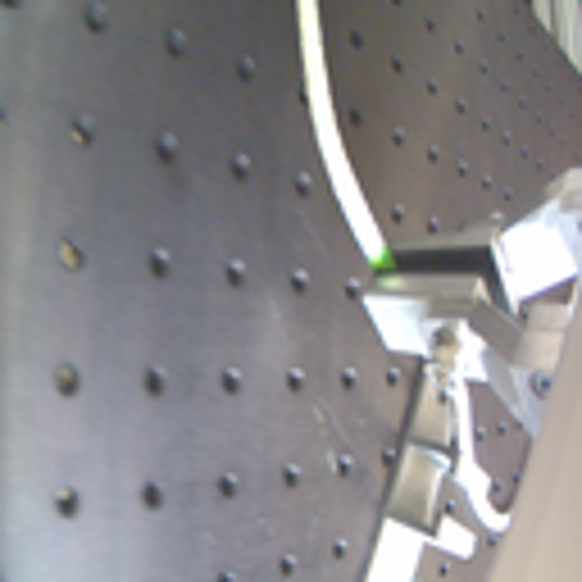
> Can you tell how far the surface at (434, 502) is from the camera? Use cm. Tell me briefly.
From the viewpoint of this photo, the surface at (434, 502) is 20.8 cm away.
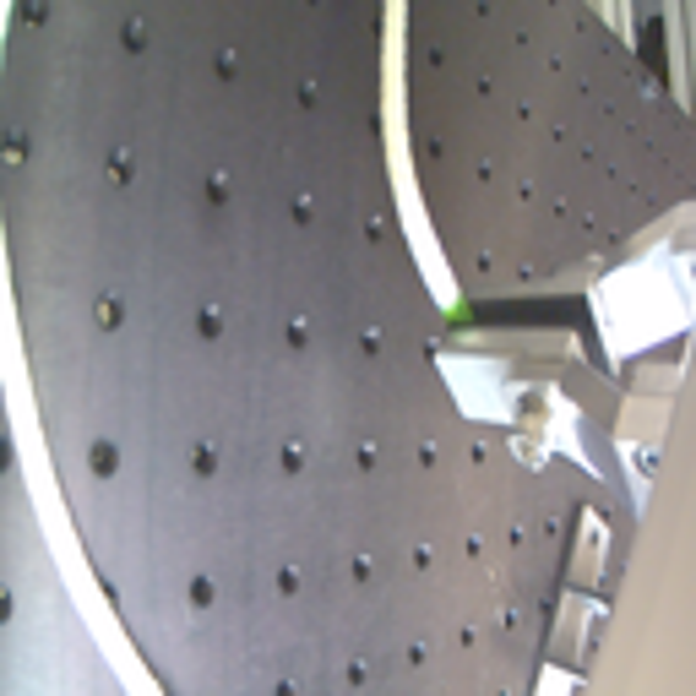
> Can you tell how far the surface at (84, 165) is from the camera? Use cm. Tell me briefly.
From the viewpoint of this photo, the surface at (84, 165) is 11.7 cm away.
